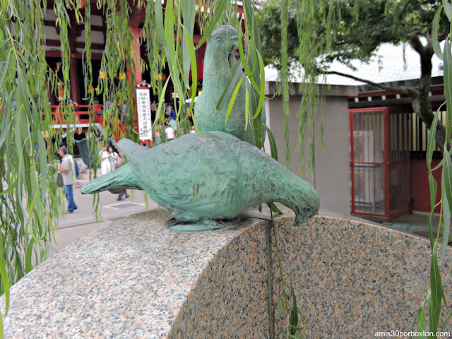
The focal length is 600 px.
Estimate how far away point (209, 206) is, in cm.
87.6
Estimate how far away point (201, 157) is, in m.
0.872
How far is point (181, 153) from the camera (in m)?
0.878
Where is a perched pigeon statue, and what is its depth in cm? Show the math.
Location: (207, 178)
Edges: (86, 184), (313, 188)
Size in the image = sqrt((313 - 86)**2 + (188 - 184)**2) = 227 px
Real size ~ 33.0 cm
Depth = focal length * real size / size in the image = 600 * 33.0 / 227 = 87.2 cm
